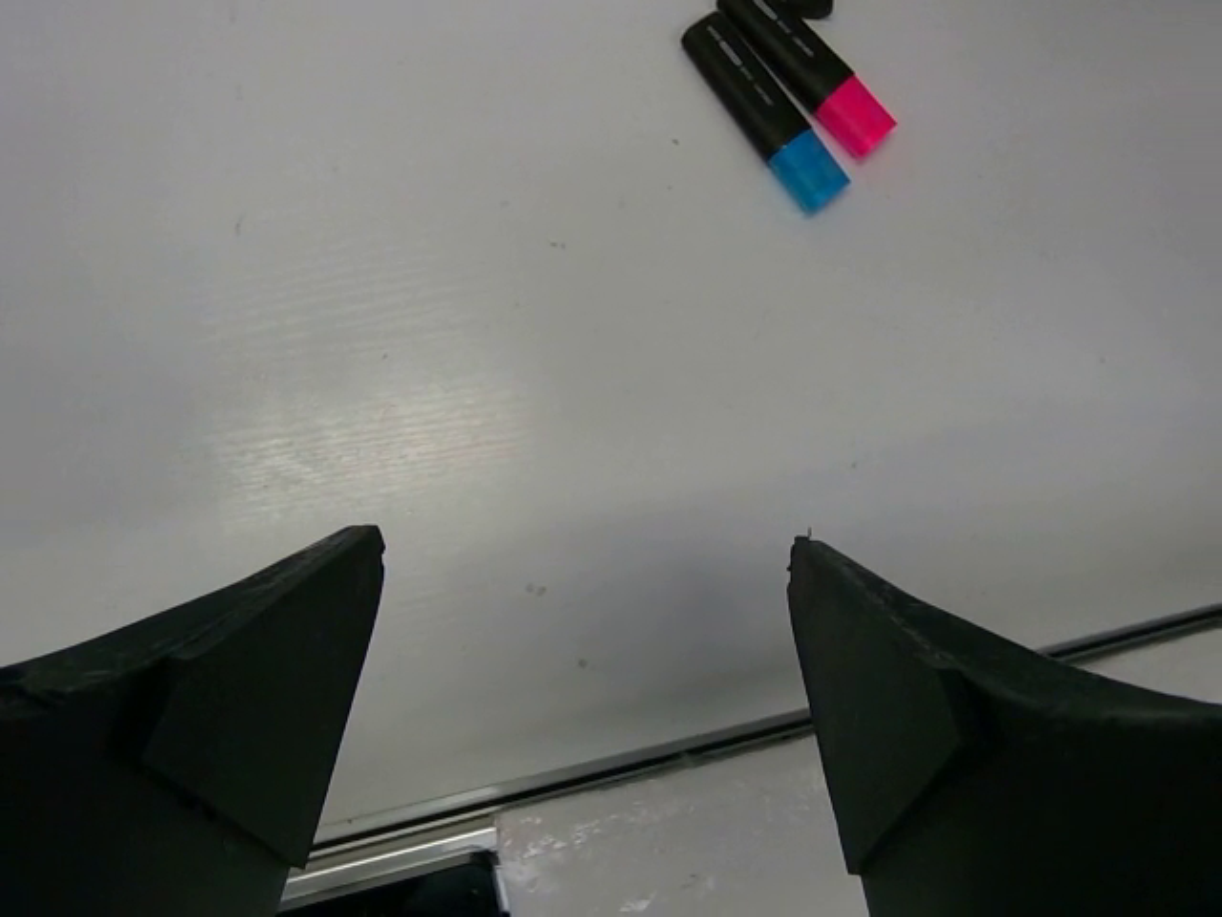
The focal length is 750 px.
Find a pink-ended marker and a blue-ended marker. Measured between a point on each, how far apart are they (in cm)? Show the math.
Pink-ended marker: at (825, 85), depth ≈ 35.3 cm
Blue-ended marker: at (757, 104), depth ≈ 34.9 cm
Gap in the image plane ≈ 3.5 cm
Depth gap = 35.3 − 34.9 = 0.4 cm
Distance = √(gap in the image plane² + depth gap²) = √(3.5² + 0.4²) = 3.5 cm
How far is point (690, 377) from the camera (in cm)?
35.5
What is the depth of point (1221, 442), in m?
0.389
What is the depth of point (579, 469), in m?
0.347
